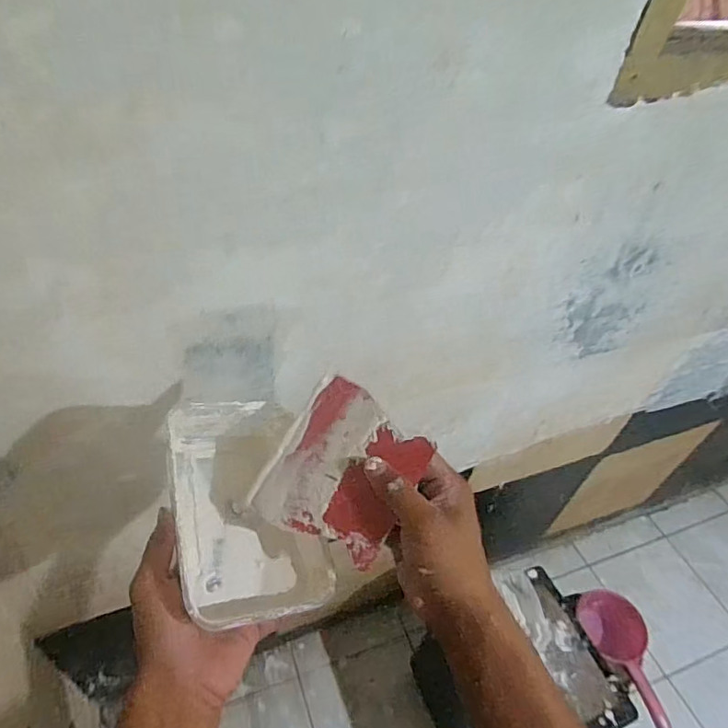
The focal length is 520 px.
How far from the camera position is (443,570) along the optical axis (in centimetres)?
36.3

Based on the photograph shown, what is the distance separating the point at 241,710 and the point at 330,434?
1057 mm

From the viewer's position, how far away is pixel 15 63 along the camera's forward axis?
30.2 centimetres

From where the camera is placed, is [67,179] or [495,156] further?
[495,156]

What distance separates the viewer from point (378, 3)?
36.7 cm

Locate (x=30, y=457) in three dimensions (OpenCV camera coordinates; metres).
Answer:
(-0.361, 0.101, 0.545)

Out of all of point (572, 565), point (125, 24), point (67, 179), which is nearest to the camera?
point (125, 24)

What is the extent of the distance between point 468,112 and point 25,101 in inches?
13.67

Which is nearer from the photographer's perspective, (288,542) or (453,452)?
(288,542)

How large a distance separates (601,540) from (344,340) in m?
1.32

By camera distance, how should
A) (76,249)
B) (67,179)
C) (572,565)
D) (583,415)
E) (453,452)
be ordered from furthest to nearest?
(572,565), (583,415), (453,452), (76,249), (67,179)

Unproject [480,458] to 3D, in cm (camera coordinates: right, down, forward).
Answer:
(20.3, 16.6, 95.0)

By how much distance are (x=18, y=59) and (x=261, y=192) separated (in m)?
0.19

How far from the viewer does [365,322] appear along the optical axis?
23.78 inches

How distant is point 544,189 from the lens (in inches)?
22.26

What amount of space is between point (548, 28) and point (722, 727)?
1.56 metres

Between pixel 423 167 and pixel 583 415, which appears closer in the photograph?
pixel 423 167

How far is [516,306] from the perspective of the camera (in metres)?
0.70

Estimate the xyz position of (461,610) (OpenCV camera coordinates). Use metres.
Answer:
(0.063, 0.162, 0.359)

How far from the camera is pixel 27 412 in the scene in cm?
50.0

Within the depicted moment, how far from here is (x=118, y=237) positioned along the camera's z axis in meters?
0.40

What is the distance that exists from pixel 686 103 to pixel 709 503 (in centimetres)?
146.5

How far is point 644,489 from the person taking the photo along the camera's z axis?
1.50m
